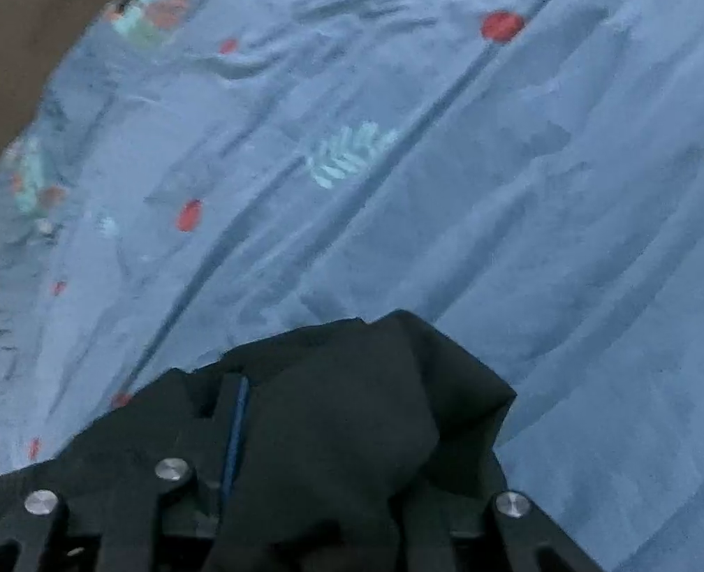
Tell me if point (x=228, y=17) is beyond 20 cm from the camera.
Yep.
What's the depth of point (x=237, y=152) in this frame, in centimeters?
Looks like 43 cm.
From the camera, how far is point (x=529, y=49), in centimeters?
The camera is 27 cm from point (x=529, y=49).
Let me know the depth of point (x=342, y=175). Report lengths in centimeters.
It's about 34 cm away.
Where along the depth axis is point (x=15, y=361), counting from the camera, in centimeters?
Its depth is about 71 cm.
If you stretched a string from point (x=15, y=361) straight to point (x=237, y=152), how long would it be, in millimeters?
About 725 mm, straight-line.
